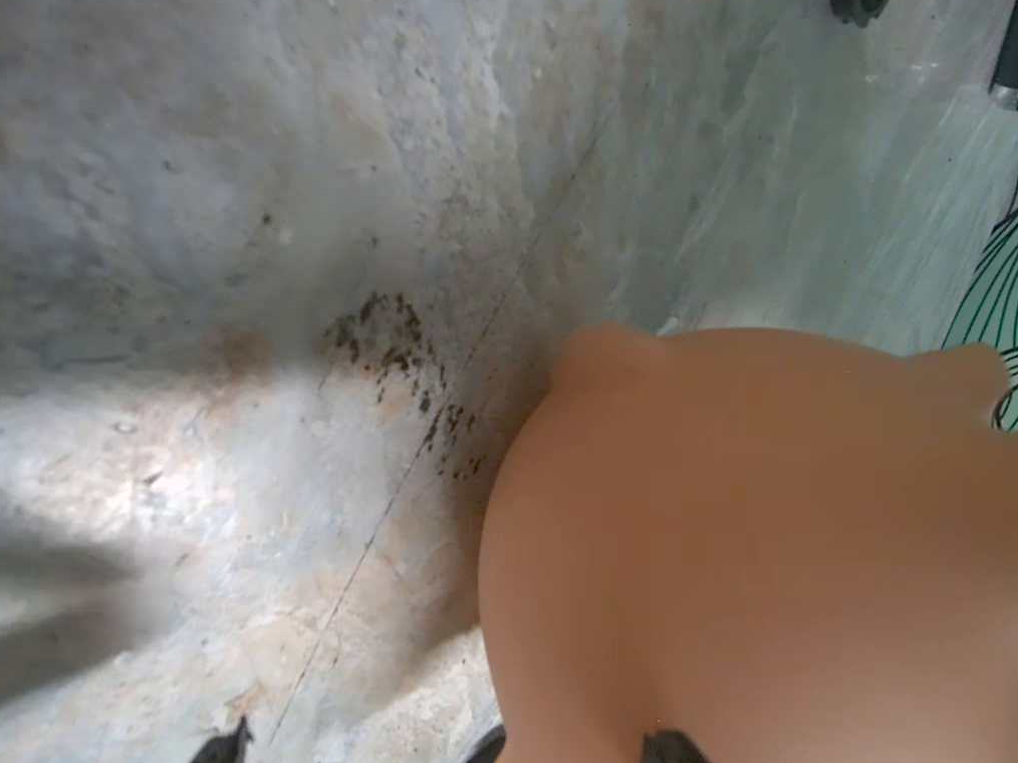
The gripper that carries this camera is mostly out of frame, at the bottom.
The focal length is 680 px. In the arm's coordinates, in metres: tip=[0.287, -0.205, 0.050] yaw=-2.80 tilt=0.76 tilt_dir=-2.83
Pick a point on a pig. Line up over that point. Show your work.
Pig: pixel (796, 596)
Where the gripper would land: (287, 595)
Offset right in the picture ≈ 0.049 m
Offset up in the picture ≈ 0.013 m
Picture right, in the arm's axes = (cos(yaw), sin(yaw)) = (cos(-2.80), sin(-2.80)) = (-0.942, -0.335)
Picture up, in the arm's axes = (-sin(yaw), cos(yaw)) = (0.335, -0.942)
Move = offset right · picture right + offset up · picture up = 0.049 · (-0.942, -0.335) + 0.013 · (0.335, -0.942) = (-0.042, -0.029) m
Goal = tip + move = (0.287, -0.205) + (-0.042, -0.029) = (0.245, -0.234) m
Distance to move = √((-0.042)² + (-0.029)²) = 0.051 m
Lined up before moving (within 0.02 m)? 0.051 ≥ 0.02, so no
